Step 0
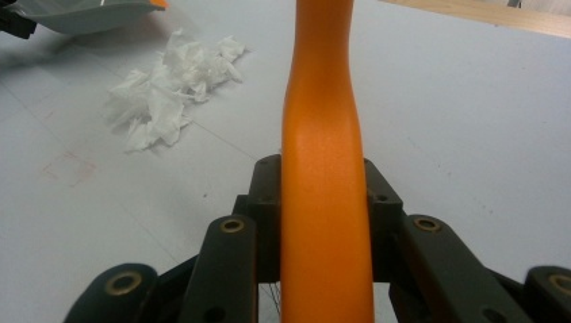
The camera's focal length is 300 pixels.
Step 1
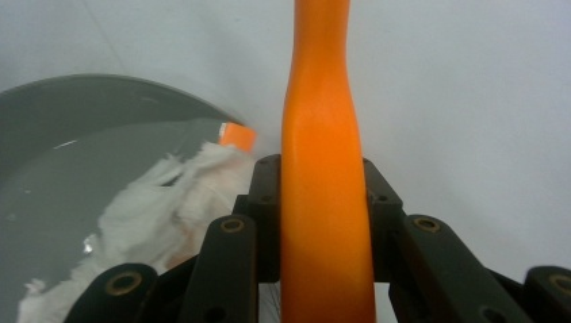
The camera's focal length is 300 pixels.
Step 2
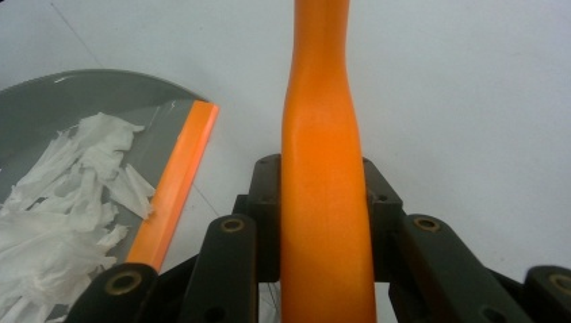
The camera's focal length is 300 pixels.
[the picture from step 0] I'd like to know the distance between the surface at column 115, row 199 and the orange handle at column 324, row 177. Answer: 20.4 cm
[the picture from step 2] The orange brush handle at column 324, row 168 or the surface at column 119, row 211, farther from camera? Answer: the surface at column 119, row 211
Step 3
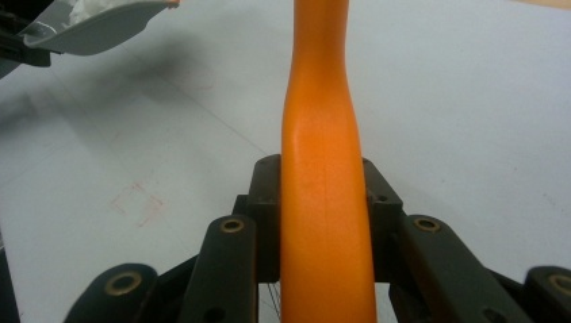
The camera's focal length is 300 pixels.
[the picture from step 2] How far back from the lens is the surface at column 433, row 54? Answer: 19.9 cm
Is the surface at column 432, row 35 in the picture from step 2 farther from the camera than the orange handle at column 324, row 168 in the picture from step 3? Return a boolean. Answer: true
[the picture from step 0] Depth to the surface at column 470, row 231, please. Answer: 18.2 cm
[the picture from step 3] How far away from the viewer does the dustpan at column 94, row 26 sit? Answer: 23.5 cm
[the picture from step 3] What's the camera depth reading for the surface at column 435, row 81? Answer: 25.8 cm
